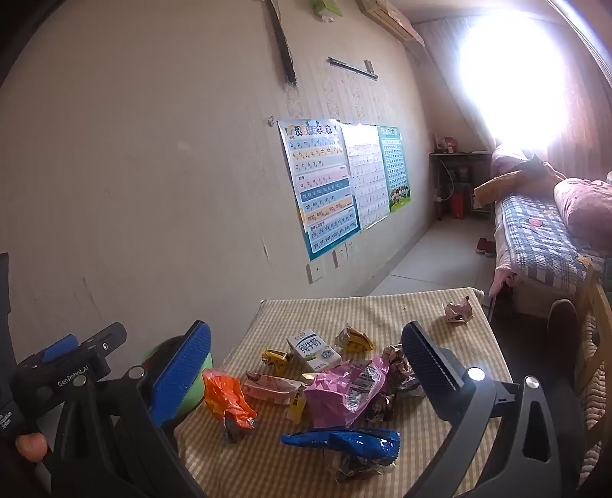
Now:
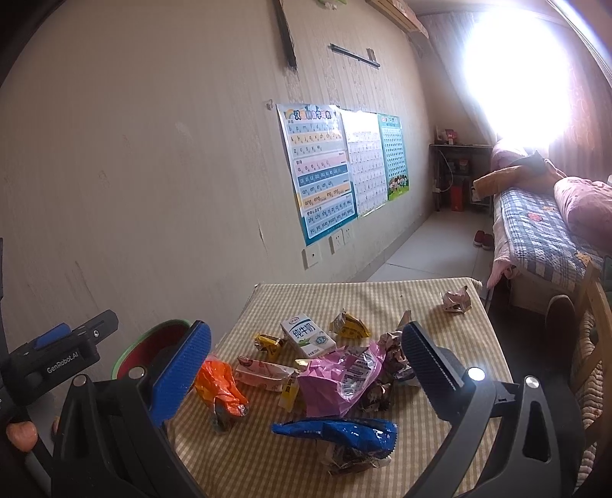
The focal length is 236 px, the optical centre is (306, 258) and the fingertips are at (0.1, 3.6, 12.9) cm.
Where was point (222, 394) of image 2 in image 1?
[231, 408]
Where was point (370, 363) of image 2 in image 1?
[374, 375]
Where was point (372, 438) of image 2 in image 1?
[377, 446]
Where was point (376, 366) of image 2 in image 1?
[380, 378]
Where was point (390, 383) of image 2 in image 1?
[394, 394]
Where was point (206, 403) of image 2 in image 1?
[216, 416]
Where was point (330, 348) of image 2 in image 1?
[335, 362]
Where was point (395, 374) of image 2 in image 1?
[398, 385]
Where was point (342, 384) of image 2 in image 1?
[347, 396]
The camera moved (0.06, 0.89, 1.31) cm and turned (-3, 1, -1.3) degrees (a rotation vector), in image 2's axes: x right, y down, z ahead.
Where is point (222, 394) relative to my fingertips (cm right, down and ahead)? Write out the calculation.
Same point in image 1: (231, 408)
Lens distortion: too large to triangulate
Depth by eye: about 27.8 cm
Right of the camera: about -11.9 cm
Down from the camera: about 19.3 cm
From the fingertips = (right, down, depth) - fingertips = (-11.9, 19.3, 27.8) - (0.1, 3.6, 12.9) = (-12.0, 15.7, 14.9) cm
Is that point where the fingertips would close? no
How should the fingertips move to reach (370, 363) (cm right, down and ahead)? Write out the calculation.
Same point in image 1: (374, 375)
Lens distortion: too large to triangulate
Depth by eye: about 26.8 cm
Right of the camera: about 8.1 cm
Down from the camera: about 13.2 cm
From the fingertips = (right, down, depth) - fingertips = (8.1, 13.2, 26.8) - (0.1, 3.6, 12.9) = (8.0, 9.6, 13.9) cm
Is that point where the fingertips would close? no
